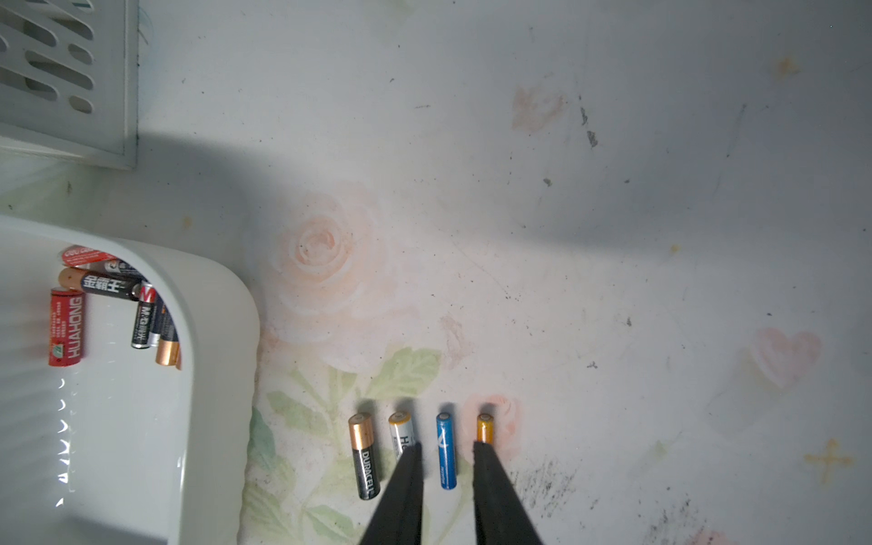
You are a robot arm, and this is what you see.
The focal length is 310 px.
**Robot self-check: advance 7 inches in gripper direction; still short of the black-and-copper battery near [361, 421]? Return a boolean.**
False

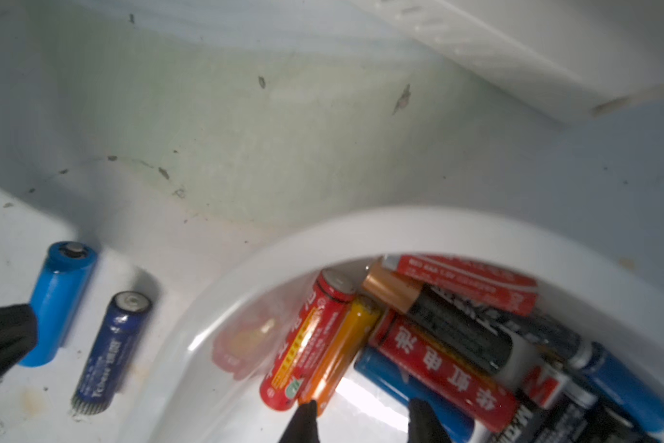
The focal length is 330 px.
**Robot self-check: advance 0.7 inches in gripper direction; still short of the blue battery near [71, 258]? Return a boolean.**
True

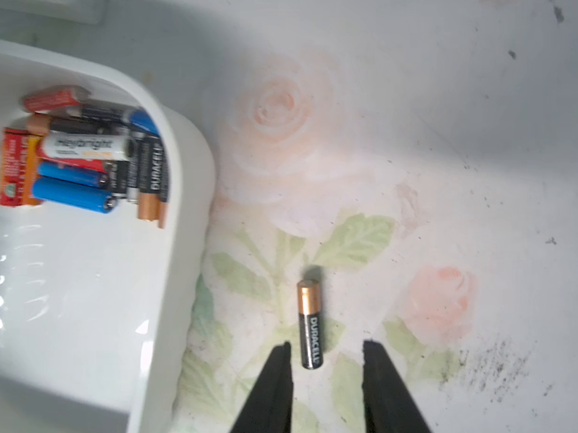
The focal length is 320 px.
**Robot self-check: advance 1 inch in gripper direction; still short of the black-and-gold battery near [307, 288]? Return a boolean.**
True

